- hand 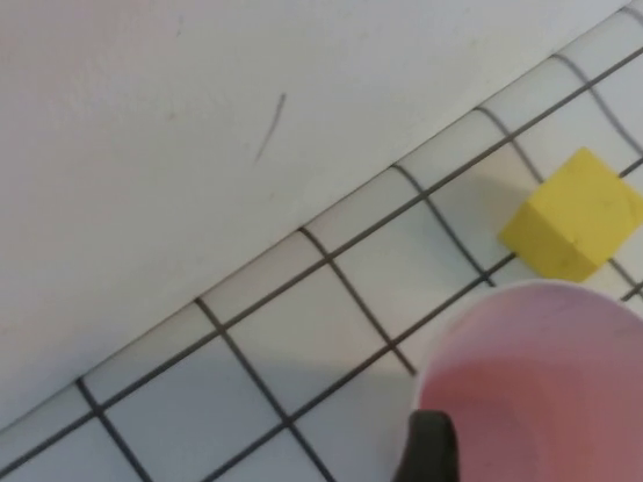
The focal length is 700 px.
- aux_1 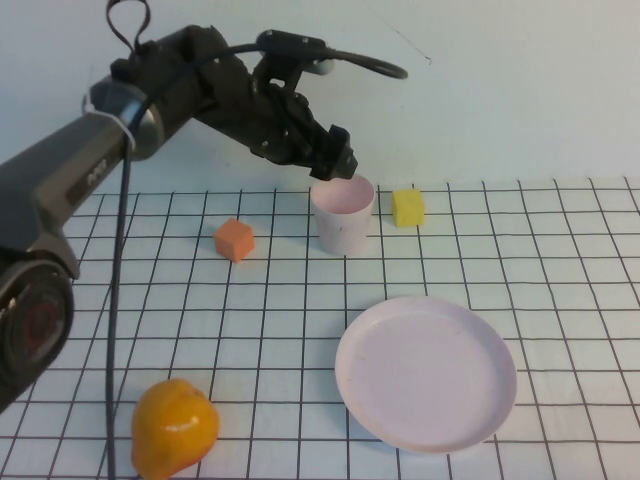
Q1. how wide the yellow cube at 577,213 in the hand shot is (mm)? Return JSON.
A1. {"value_mm": 46}

